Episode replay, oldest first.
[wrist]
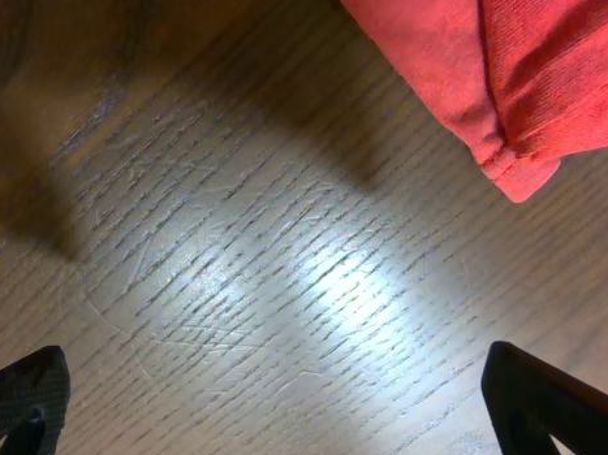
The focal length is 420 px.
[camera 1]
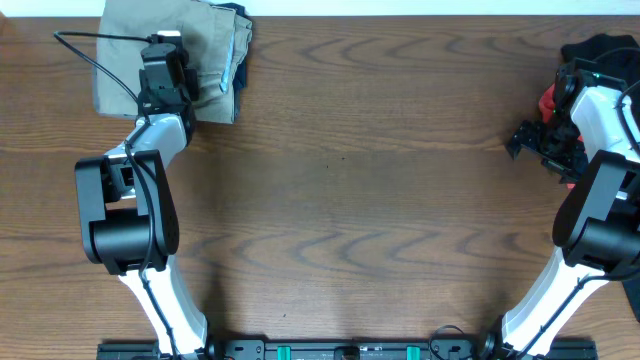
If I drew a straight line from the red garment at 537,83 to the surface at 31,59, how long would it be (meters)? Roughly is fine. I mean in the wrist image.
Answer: 0.11 metres
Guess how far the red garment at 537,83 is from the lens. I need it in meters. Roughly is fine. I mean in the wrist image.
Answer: About 0.10 metres from the camera.
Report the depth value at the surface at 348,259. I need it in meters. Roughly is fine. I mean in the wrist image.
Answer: Roughly 0.13 metres.
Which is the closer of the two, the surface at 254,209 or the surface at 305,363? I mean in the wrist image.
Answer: The surface at 254,209 is closer.
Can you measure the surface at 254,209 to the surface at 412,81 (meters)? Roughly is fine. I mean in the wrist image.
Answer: Close to 0.05 metres.
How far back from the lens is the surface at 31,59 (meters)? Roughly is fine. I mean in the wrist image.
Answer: 0.09 metres, roughly.
